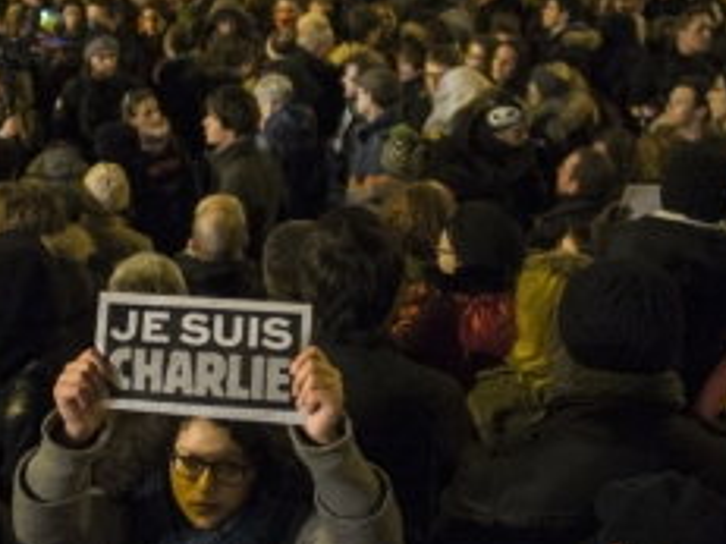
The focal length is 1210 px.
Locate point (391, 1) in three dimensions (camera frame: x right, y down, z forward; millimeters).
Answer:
(221, -2253, 10133)

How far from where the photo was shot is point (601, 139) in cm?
578

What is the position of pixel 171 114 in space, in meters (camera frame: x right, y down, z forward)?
(-1.23, -1.01, 7.63)

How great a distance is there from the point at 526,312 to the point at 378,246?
784 mm

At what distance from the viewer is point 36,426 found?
3281 mm

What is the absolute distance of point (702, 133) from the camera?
5.97 meters

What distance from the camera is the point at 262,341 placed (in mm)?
2288

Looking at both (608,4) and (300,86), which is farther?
(608,4)

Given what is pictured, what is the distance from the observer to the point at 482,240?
13.6 ft

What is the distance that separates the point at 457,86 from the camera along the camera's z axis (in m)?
6.59

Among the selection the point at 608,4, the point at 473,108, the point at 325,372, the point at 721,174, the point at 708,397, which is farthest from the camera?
the point at 608,4

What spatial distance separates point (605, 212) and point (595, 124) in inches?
74.6

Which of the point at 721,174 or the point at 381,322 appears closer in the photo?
the point at 381,322

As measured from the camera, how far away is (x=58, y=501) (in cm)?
241

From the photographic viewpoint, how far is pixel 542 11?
9.87m

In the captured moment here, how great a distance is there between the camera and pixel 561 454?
9.74ft

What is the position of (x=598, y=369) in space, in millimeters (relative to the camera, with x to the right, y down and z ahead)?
(562, 235, 3043)

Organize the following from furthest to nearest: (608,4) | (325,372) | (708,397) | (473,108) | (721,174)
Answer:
(608,4) → (473,108) → (721,174) → (708,397) → (325,372)

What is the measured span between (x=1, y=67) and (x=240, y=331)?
16.1ft

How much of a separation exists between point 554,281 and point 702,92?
2.57 m

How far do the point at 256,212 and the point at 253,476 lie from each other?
11.2ft

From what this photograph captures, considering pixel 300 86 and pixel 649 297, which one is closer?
pixel 649 297

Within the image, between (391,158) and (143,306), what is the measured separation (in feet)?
12.2
